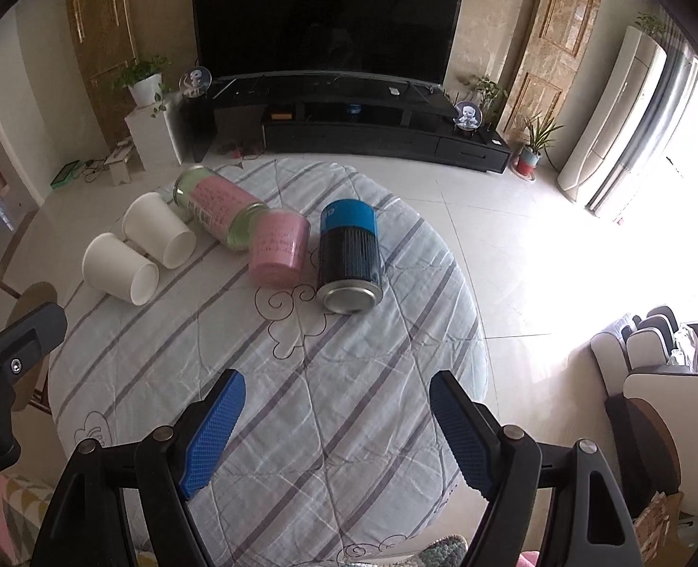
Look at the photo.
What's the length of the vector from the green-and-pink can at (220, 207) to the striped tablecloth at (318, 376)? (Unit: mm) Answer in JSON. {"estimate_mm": 208}
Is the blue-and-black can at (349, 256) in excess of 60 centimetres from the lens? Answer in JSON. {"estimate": false}
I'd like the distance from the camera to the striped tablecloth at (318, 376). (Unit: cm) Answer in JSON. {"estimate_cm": 27}
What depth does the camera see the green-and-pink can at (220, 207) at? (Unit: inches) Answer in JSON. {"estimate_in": 12}
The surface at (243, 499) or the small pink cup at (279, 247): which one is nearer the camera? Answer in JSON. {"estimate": "surface at (243, 499)"}
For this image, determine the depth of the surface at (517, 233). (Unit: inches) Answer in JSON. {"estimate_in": 58}
